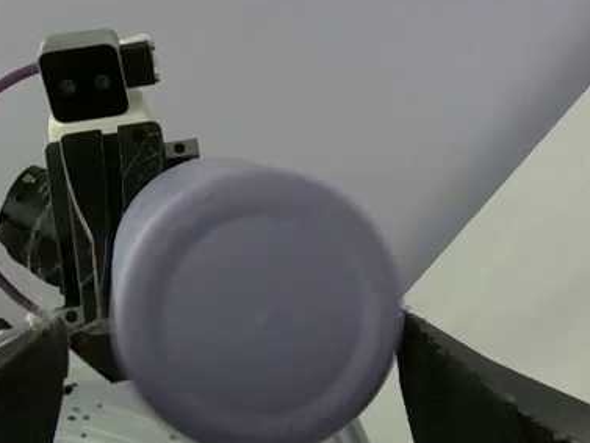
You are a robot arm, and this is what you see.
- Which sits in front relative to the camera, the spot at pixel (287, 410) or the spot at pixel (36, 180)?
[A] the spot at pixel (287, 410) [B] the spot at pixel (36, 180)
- A
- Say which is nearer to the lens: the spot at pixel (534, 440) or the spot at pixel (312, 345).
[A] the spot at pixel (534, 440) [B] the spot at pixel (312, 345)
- A
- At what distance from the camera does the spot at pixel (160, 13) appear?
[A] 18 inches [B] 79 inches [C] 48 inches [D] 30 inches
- D
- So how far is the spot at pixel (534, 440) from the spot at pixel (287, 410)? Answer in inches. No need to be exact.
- 2 inches
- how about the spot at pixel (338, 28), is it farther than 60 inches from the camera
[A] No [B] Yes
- A
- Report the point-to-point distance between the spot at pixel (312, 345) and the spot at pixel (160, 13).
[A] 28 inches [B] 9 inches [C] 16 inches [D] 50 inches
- A
